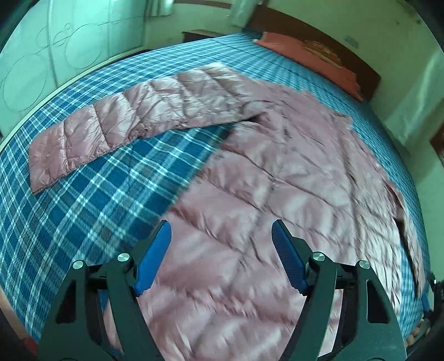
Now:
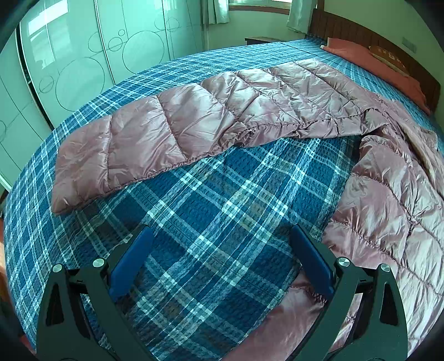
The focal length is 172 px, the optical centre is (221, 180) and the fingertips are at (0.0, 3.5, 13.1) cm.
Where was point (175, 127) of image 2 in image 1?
[104, 129]
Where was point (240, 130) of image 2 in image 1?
[140, 129]
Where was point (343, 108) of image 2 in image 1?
[224, 104]
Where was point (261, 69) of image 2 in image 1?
[172, 75]
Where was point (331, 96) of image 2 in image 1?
[218, 95]
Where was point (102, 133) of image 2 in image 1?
[60, 136]
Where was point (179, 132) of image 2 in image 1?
[106, 132]
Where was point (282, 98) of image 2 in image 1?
[177, 101]
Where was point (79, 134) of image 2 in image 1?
[43, 138]
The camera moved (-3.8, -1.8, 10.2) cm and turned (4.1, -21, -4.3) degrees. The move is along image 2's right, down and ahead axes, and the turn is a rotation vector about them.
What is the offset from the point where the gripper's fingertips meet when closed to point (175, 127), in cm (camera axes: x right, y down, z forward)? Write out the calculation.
Same point in image 1: (104, 129)
Lens distortion: too large to triangulate
Depth by eye ≈ 14.8 cm
Right of the camera ≈ -4.2 cm
Down from the camera ≈ -4.9 cm
From the fingertips = (right, down, depth) − fingertips = (-4.2, -4.9, 14.8) − (0.0, 3.5, 13.1) = (-4.2, -8.4, 1.7) cm
Would the fingertips close on that exact spot? no
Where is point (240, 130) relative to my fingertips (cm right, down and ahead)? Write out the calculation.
Same point in image 1: (140, 129)
Lens distortion: too large to triangulate
Depth by eye ≈ 14.1 cm
Right of the camera = (x − centre x) × depth / focal length = (240 − 221) × 14.1 / 172 = 1.6 cm
Down from the camera = (y − centre y) × depth / focal length = (130 − 180) × 14.1 / 172 = -4.1 cm
From the fingertips = (right, down, depth) − fingertips = (1.6, -4.1, 14.1) − (0.0, 3.5, 13.1) = (1.6, -7.6, 1.0) cm
Would the fingertips close on that exact spot? no
